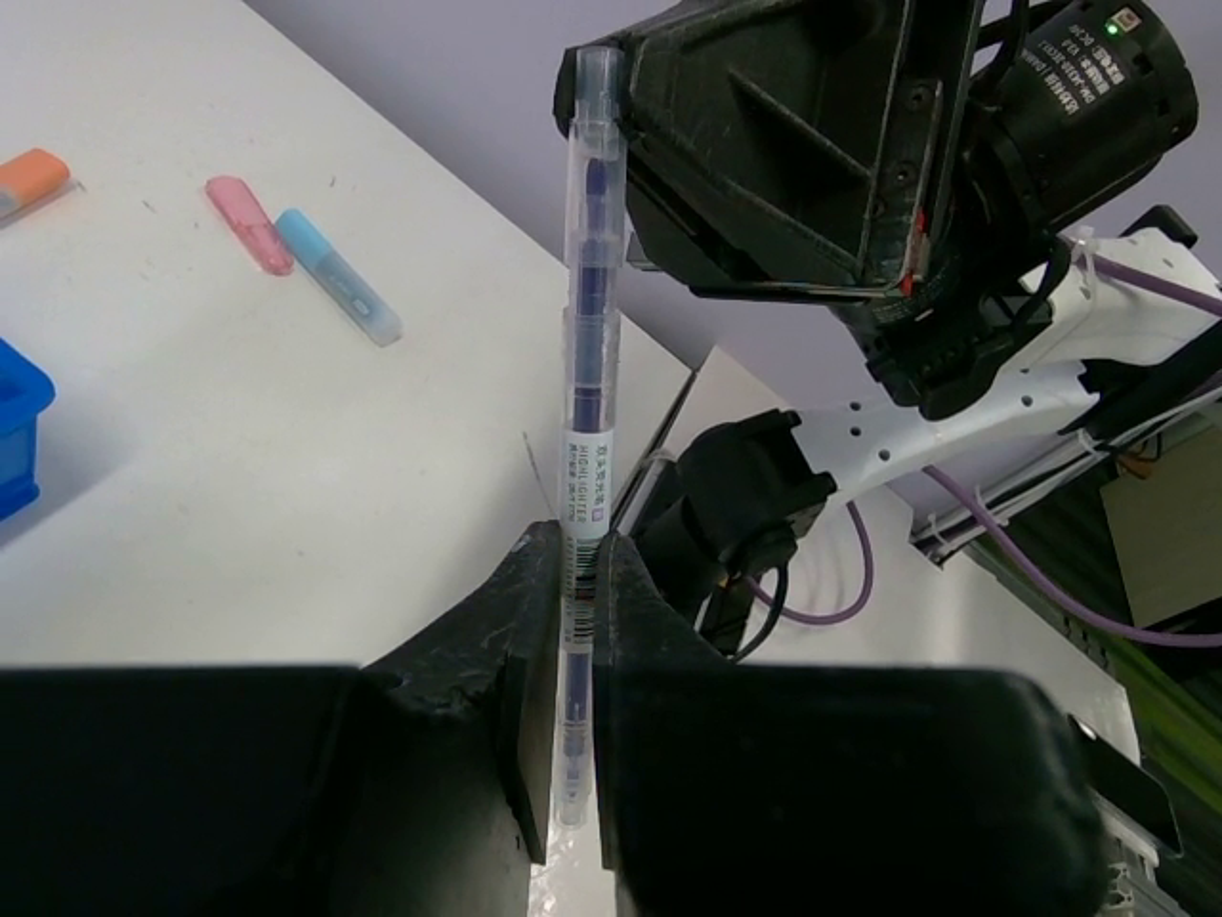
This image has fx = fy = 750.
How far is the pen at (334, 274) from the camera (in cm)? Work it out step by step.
Real size ≈ 11.8 cm
Edges: (280, 216), (394, 339)
Size in pixels = √((394 − 280)² + (339 − 216)²) = 168 px
Distance from the camera = focal length × real size ÷ size in pixels = 750 × 11.8 ÷ 168 = 52.7 cm
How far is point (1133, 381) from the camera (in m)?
0.445
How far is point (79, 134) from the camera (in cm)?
48.8
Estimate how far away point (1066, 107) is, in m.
0.230
